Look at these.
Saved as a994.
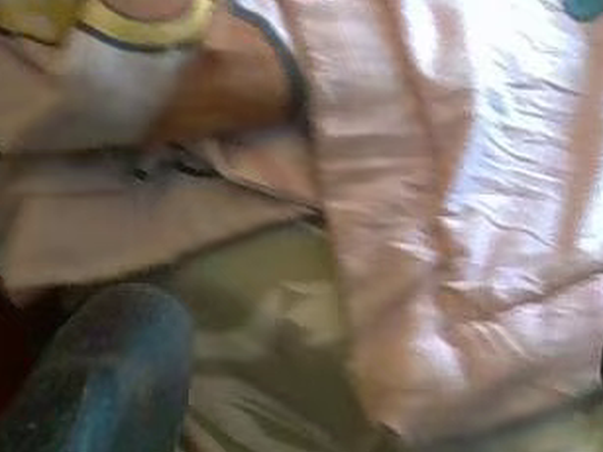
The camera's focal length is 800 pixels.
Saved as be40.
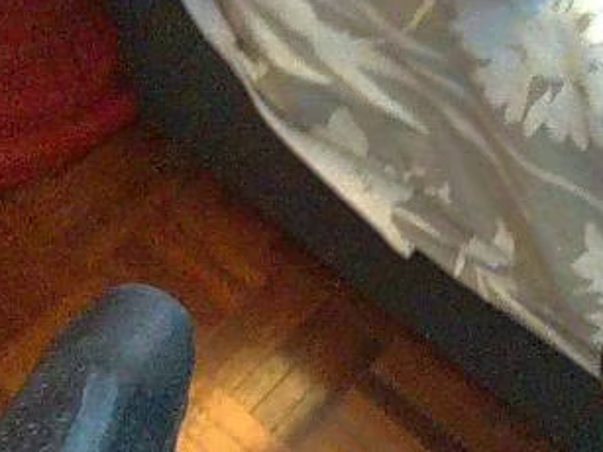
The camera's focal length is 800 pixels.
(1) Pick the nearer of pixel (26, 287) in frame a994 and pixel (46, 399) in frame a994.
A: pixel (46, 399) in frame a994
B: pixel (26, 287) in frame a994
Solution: A: pixel (46, 399) in frame a994
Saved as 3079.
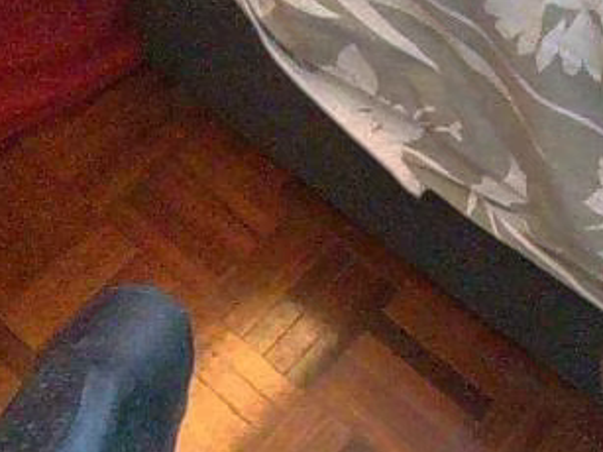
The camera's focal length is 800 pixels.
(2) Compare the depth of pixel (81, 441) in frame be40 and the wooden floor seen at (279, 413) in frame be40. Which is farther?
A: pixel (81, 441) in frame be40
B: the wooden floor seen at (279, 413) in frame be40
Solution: B: the wooden floor seen at (279, 413) in frame be40
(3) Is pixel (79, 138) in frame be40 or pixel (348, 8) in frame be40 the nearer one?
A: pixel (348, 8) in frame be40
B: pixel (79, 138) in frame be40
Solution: A: pixel (348, 8) in frame be40
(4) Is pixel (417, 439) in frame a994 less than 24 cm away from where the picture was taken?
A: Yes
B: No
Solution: B: No
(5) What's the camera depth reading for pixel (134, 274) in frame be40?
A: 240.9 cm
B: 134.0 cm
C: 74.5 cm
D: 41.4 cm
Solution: C: 74.5 cm
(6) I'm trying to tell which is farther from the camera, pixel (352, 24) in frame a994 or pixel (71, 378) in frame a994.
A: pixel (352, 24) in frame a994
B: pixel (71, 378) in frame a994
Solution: A: pixel (352, 24) in frame a994
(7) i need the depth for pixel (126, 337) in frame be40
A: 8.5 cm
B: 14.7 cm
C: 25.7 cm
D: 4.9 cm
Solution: A: 8.5 cm
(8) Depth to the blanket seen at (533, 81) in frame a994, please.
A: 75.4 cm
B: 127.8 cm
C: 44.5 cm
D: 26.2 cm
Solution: C: 44.5 cm
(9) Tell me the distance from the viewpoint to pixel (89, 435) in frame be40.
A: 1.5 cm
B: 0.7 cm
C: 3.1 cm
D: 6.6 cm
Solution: D: 6.6 cm
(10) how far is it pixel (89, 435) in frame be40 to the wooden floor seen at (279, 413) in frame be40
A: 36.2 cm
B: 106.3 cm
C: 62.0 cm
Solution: C: 62.0 cm
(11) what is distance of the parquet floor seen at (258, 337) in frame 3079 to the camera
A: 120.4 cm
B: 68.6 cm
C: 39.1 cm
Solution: B: 68.6 cm
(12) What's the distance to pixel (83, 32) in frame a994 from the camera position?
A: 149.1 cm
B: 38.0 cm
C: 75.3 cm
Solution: B: 38.0 cm
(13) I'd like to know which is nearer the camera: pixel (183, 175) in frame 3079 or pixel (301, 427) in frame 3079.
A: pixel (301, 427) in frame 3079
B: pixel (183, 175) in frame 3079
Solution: A: pixel (301, 427) in frame 3079
